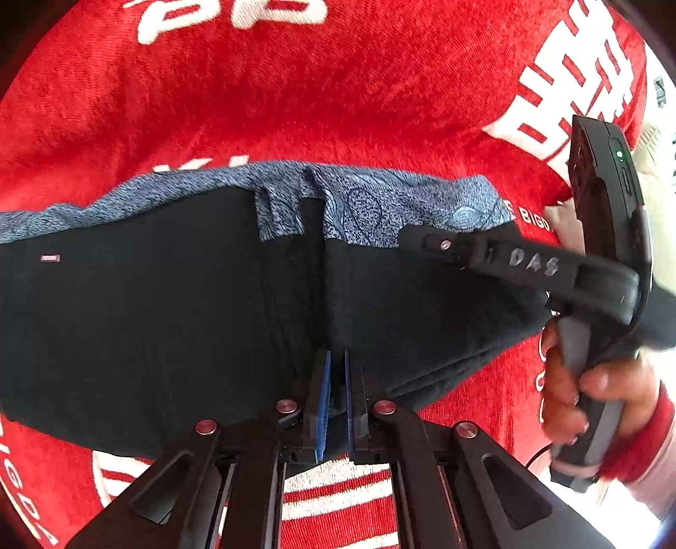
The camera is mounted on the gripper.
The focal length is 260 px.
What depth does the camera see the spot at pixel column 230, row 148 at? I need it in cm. 19.4 cm.
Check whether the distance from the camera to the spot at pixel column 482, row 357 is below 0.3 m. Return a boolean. True
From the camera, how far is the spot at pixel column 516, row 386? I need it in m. 0.197 m.
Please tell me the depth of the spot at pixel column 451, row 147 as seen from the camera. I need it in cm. 25.1 cm.
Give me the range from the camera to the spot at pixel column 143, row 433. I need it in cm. 10.2 cm.
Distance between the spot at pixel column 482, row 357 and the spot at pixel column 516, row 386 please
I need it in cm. 9.5 cm.
